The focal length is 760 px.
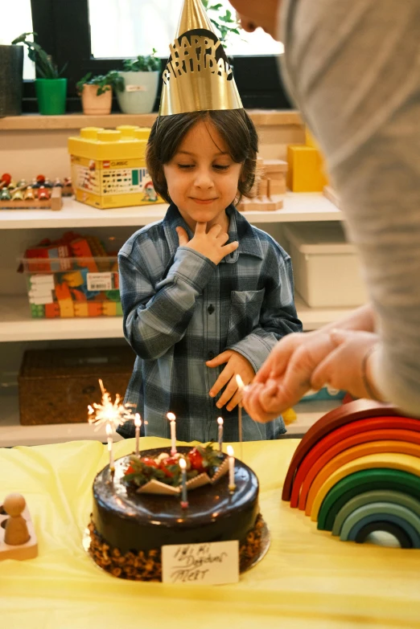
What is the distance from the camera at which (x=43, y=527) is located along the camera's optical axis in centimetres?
119

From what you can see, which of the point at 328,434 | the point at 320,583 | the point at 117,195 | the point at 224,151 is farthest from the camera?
the point at 117,195

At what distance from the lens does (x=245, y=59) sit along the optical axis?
2920mm

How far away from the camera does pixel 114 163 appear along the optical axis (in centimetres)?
240

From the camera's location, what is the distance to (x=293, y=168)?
2762mm

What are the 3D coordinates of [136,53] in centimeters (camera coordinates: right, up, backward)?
(-28, 100, -290)

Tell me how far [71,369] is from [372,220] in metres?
2.18

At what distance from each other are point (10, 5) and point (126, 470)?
87.6 inches

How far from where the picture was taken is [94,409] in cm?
255

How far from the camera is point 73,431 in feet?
8.24

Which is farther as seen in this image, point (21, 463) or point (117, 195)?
point (117, 195)

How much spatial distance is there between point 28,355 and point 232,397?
139cm

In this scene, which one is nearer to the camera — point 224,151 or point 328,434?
point 328,434

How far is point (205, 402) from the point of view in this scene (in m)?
1.61

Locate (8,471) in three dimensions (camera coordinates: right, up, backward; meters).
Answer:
(-0.36, -0.28, -1.36)

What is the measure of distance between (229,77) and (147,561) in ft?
3.25

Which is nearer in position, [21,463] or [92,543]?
[92,543]

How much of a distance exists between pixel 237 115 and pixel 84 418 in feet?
4.50

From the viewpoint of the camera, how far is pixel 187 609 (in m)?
0.98

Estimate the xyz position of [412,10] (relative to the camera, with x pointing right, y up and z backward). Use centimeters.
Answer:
(13, 19, -47)

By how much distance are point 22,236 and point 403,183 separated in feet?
8.21

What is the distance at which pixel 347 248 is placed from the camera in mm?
2523

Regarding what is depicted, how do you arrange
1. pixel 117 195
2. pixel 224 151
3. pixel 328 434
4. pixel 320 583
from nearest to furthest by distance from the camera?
pixel 320 583
pixel 328 434
pixel 224 151
pixel 117 195
